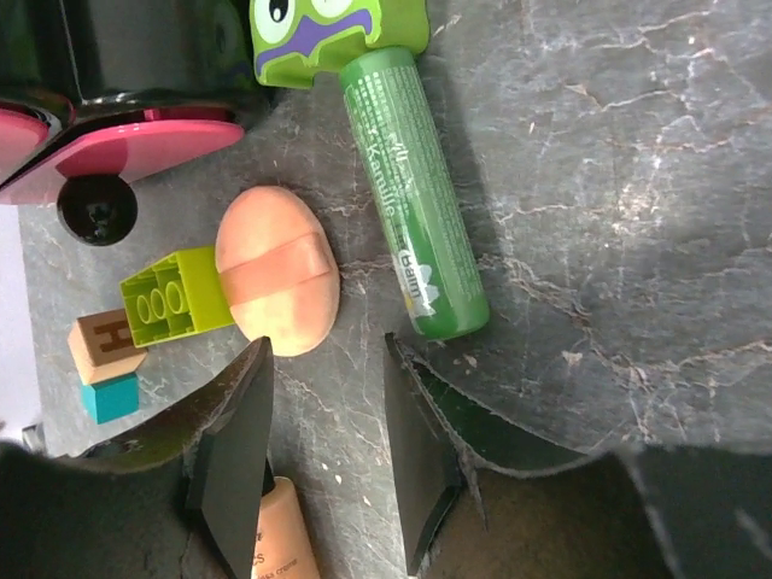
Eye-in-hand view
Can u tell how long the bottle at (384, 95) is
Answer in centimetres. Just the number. 6.7
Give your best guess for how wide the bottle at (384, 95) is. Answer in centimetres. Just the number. 1.7
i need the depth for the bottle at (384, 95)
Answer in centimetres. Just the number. 11.8
